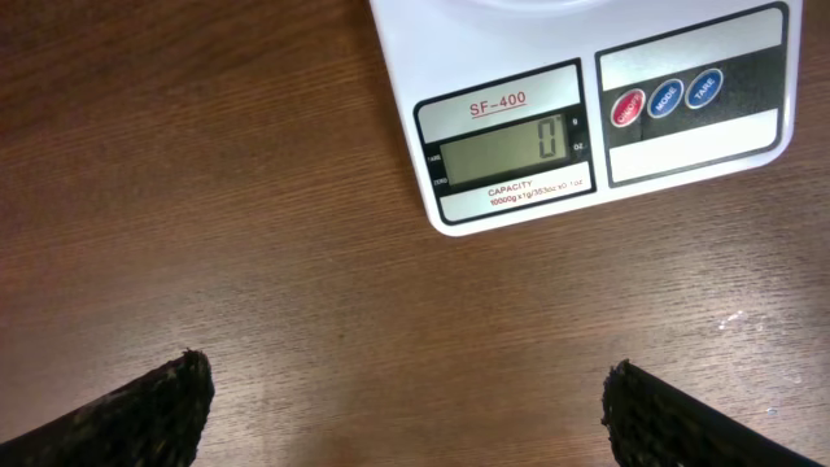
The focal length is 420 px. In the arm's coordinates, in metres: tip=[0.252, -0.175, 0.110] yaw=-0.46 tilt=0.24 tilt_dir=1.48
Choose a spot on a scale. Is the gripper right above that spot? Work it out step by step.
Scale: pixel (584, 103)
Going straight down, the gripper lands at: (434, 247)
Gap right in the image ≈ 0.060 m
Gap up in the image ≈ 0.068 m
Image right, in the arm's axes = (cos(yaw), sin(yaw)) = (cos(-0.46), sin(-0.46)) = (0.896, -0.444)
Image up, in the arm's axes = (-sin(yaw), cos(yaw)) = (0.444, 0.896)
Move = gap right × image right + gap up × image up = 0.060 × (0.896, -0.444) + 0.068 × (0.444, 0.896) = (0.084, 0.034) m
Goal = tip + move = (0.252, -0.175) + (0.084, 0.034) = (0.336, -0.141) m
Distance to move = √(0.084² + 0.034²) = 0.091 m
Lined up (within 0.02 m)? 0.091 ≥ 0.02, so no
